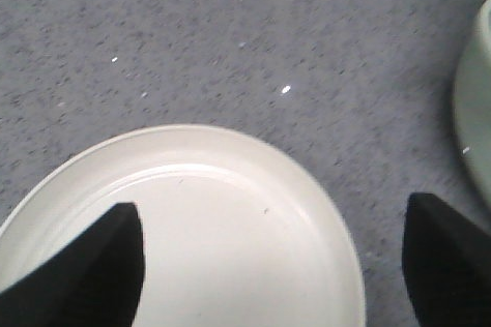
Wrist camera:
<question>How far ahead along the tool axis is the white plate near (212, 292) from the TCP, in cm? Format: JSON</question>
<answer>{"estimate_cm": 12.6}</answer>
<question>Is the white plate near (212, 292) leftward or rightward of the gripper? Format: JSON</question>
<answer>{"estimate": "left"}</answer>
